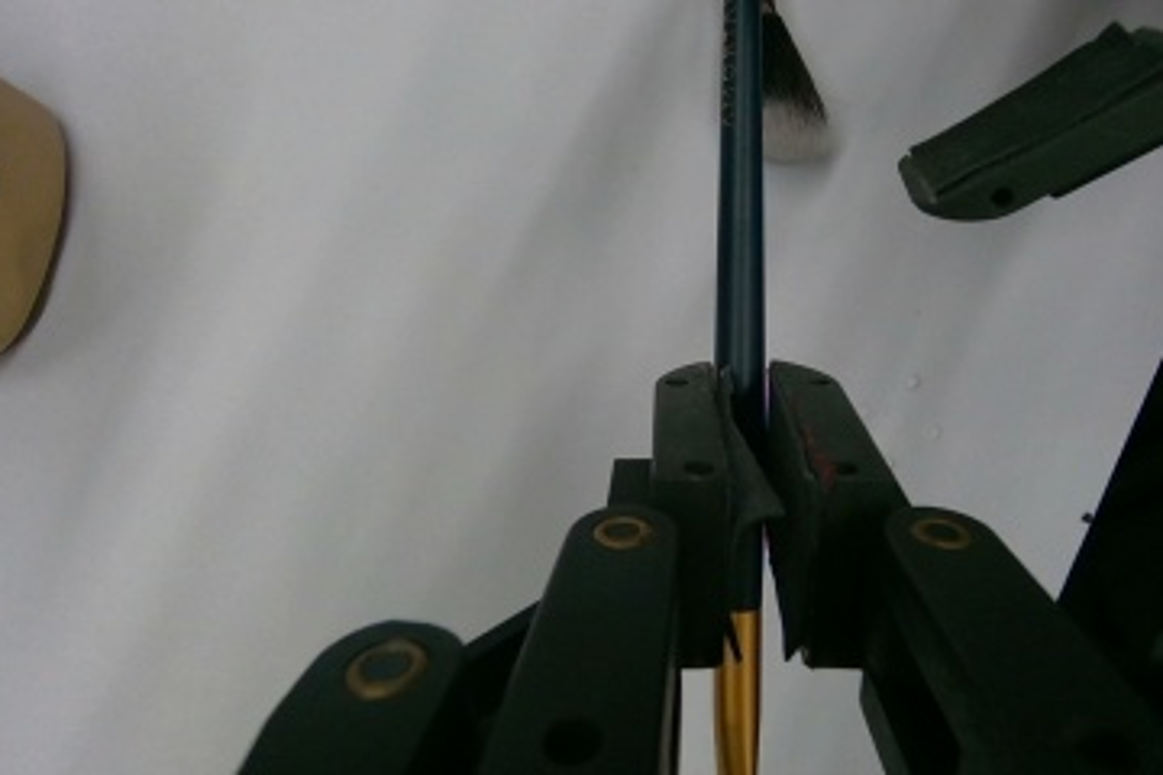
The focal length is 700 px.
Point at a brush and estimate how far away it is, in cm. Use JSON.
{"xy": [799, 143], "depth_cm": 17.3}
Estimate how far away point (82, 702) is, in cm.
18.5
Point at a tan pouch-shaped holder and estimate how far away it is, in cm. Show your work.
Location: (27, 159)
Opposite edges: (25, 95), (25, 327)
Size in the image = 327 - 95 = 232 px
Physical size ≈ 5.8 cm
Depth = focal length * physical size / size in the image = 700 * 5.8 / 232 = 17.5 cm
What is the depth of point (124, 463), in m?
0.18
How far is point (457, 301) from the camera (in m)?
0.18
